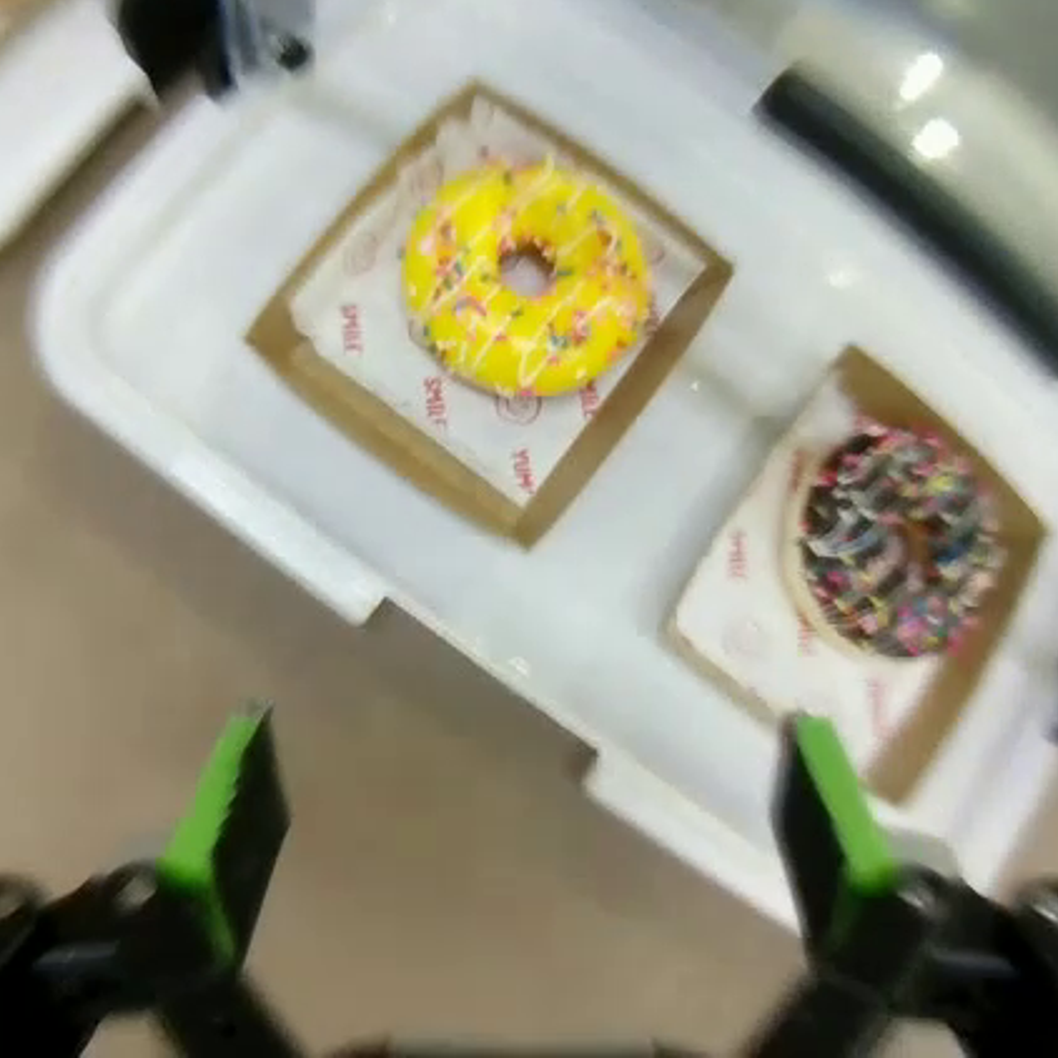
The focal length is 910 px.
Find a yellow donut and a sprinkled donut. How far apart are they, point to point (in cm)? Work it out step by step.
Yellow donut: pixel (495, 337), depth ≈ 32.0 cm
Sprinkled donut: pixel (896, 555), depth ≈ 32.3 cm
Difference in the image plane ≈ 17.3 cm
Depth difference = 32.3 − 32.0 = 0.3 cm
Straight-line distance = √(difference in the image plane² + depth difference²) = √(17.3² + 0.3²) = 17.3 cm
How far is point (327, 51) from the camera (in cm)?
35.2
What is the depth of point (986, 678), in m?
0.352
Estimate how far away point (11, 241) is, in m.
0.342
